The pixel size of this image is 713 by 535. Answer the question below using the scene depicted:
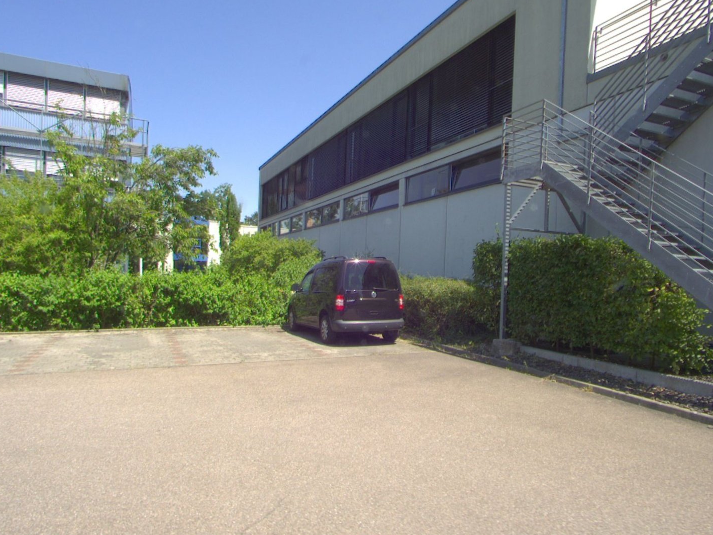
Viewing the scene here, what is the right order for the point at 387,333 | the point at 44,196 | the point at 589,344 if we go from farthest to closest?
the point at 44,196, the point at 387,333, the point at 589,344

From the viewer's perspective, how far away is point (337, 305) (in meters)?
10.4

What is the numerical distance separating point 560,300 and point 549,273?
563mm

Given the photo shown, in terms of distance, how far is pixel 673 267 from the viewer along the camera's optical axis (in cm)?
643

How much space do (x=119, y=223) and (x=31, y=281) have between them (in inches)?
132

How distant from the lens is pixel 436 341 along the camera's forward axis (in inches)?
416

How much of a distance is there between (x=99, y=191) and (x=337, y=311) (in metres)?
6.92

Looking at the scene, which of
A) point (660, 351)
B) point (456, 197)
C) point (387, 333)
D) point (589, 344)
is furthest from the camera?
point (456, 197)

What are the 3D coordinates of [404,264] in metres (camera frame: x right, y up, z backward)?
(1.71, 0.08, -17.46)

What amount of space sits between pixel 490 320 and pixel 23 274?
11097mm

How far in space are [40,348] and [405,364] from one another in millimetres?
6949

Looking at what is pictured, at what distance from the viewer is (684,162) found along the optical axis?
28.3 ft

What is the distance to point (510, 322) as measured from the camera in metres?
9.53

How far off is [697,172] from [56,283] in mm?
13574

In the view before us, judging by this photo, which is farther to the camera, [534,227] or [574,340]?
[534,227]

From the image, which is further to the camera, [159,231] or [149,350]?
[159,231]

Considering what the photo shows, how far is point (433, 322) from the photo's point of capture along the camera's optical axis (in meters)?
10.8

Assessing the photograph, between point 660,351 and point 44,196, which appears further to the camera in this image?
point 44,196

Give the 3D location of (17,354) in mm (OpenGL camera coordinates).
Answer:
(-6030, -1485, -8664)

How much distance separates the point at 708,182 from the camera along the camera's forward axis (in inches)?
280

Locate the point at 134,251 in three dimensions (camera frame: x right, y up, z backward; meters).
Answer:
(-7.38, 0.50, -16.35)

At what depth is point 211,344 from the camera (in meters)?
10.5

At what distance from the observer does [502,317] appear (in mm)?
11475
